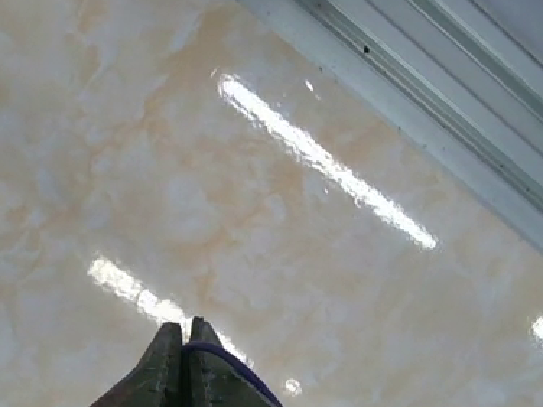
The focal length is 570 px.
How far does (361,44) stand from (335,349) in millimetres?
129

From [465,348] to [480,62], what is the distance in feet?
0.41

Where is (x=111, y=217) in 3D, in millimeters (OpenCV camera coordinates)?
(-64, 5, 223)

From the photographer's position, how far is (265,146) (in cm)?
23.0

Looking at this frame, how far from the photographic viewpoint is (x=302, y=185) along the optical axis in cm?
23.5

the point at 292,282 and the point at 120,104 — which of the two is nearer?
the point at 120,104

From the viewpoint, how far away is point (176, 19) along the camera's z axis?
217mm

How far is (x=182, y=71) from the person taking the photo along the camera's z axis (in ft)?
0.72

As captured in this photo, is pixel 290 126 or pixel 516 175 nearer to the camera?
pixel 290 126

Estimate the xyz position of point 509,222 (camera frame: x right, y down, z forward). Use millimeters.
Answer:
(100, 9, 254)

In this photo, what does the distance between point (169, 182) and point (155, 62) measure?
1.81 inches

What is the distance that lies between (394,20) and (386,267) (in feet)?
0.33

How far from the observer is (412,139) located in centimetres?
24.2

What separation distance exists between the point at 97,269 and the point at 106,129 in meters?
0.06

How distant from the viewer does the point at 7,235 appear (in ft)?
0.71

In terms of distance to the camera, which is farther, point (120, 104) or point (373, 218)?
point (373, 218)

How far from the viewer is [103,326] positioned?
229 millimetres

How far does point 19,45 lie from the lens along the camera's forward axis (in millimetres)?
208

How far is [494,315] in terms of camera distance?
10.18 inches

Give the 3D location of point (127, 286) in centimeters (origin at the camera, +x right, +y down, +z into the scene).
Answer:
(-6.0, 3.4, 22.9)
